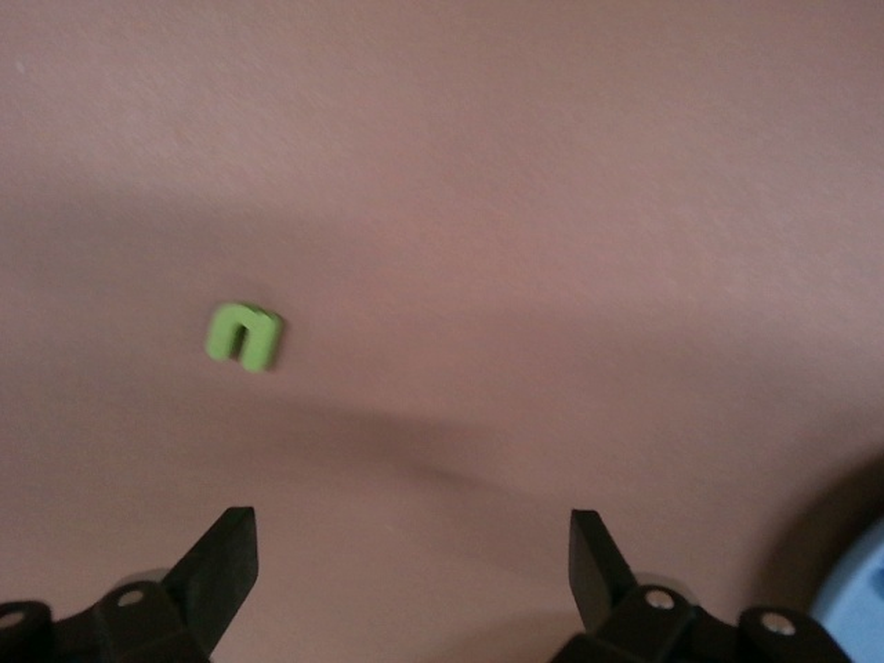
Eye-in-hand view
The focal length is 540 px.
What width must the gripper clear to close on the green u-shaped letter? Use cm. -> 2.7 centimeters
